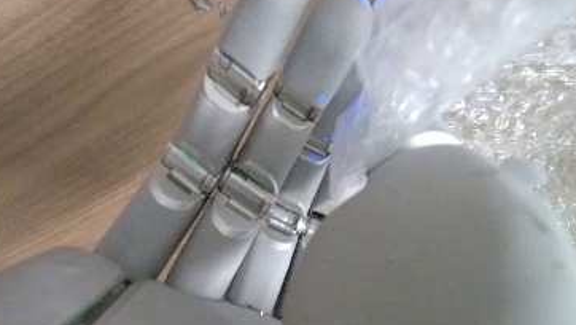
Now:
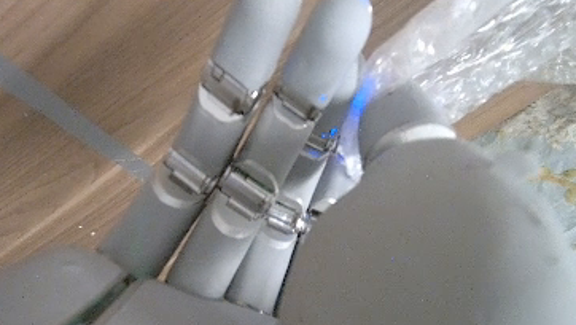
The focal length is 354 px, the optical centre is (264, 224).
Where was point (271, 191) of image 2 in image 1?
moved
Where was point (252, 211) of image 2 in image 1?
moved
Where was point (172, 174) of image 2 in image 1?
moved
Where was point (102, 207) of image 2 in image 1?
out of view
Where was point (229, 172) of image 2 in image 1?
moved
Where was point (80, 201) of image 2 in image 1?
out of view
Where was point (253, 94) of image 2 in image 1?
moved
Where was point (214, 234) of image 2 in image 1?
moved
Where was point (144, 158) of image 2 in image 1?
hidden
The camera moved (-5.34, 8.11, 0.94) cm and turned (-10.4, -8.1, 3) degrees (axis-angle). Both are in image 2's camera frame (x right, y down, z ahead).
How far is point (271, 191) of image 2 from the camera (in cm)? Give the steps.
In image 1: it moved, so can't triangulate
Depth by eye ≈ 9.7 cm
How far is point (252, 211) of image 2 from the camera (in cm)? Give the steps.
In image 1: it moved, so can't triangulate
Depth by eye ≈ 9.5 cm
